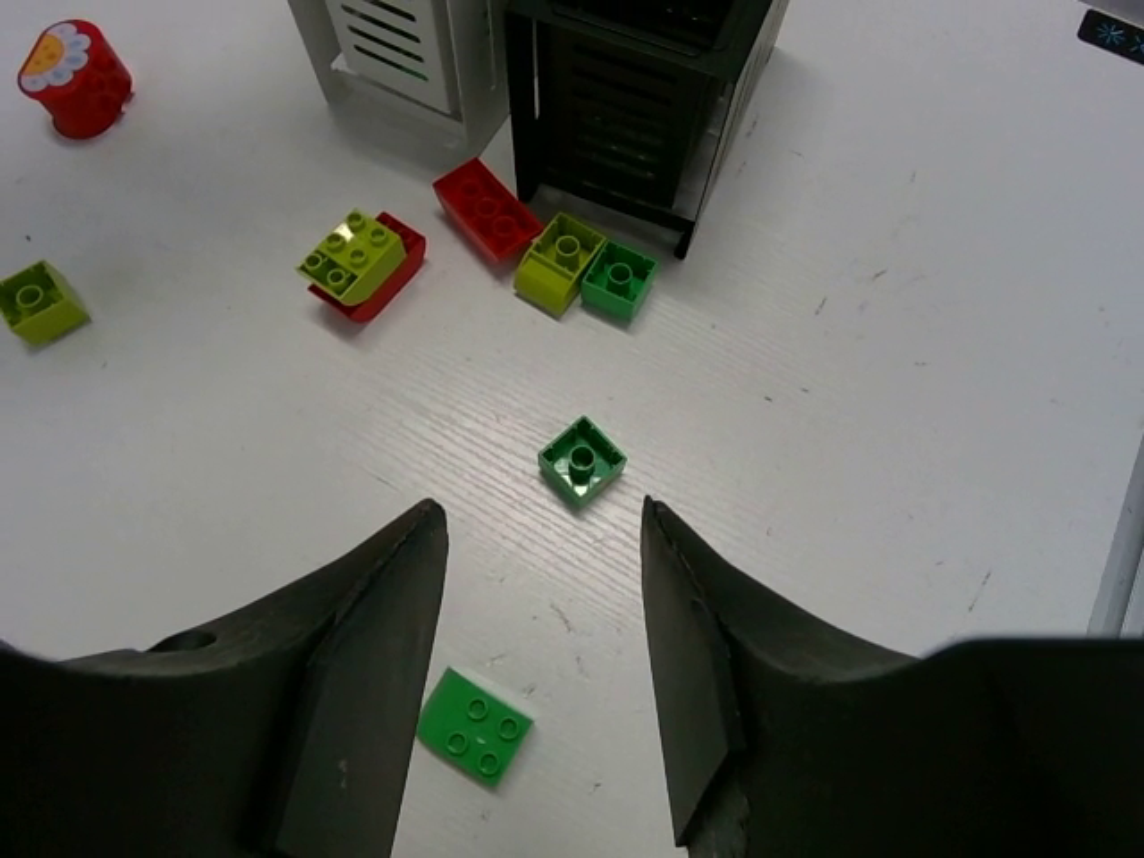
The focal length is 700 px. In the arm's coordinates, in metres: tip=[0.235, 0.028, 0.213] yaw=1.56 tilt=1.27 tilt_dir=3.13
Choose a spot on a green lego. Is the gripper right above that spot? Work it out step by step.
Green lego: at (474, 731)
Going straight down, the gripper lands at: (546, 629)
Offset right in the picture ≈ -0.030 m
Offset up in the picture ≈ -0.046 m
Picture right, in the arm's axes = (cos(yaw), sin(yaw)) = (cos(1.56), sin(1.56)) = (0.011, 1.000)
Picture up, in the arm's axes = (-sin(yaw), cos(yaw)) = (-1.000, 0.011)
Move = offset right × picture right + offset up × picture up = -0.030 × (0.011, 1.000) + (-0.046) × (-1.000, 0.011) = (0.046, -0.031) m
New position = tip + move = (0.235, 0.028) + (0.046, -0.031) = (0.281, -0.003) m
Distance to move = √(0.046² + (-0.031)²) = 0.055 m
Lined up (within 0.02 m)? 0.055 ≥ 0.02, so no
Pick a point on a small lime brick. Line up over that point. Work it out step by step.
Small lime brick: at (360, 254)
Going straight down, the gripper lands at: (546, 629)
Offset right in the picture ≈ -0.101 m
Offset up in the picture ≈ 0.183 m
Picture right, in the arm's axes = (cos(yaw), sin(yaw)) = (cos(1.56), sin(1.56)) = (0.011, 1.000)
Picture up, in the arm's axes = (-sin(yaw), cos(yaw)) = (-1.000, 0.011)
Move = offset right × picture right + offset up × picture up = -0.101 × (0.011, 1.000) + 0.183 × (-1.000, 0.011) = (-0.184, -0.099) m
New position = tip + move = (0.235, 0.028) + (-0.184, -0.099) = (0.051, -0.071) m
Distance to move = √((-0.184)² + (-0.099)²) = 0.209 m
Lined up before the move (within 0.02 m)? 0.209 ≥ 0.02, so no
